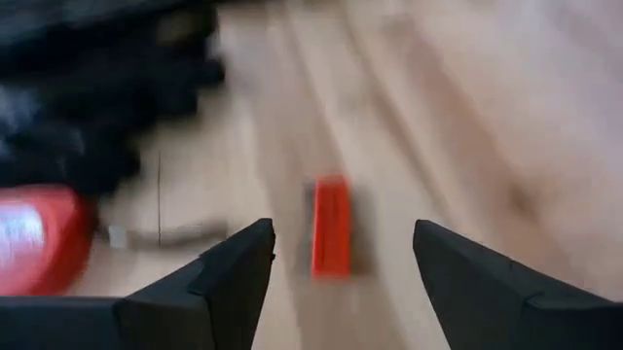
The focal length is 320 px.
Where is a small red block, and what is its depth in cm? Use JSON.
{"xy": [331, 226], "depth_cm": 15.8}
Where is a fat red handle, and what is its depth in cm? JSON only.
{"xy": [39, 238], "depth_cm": 15.1}
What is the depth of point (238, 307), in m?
0.07
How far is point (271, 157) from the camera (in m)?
0.18
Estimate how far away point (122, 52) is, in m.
0.20
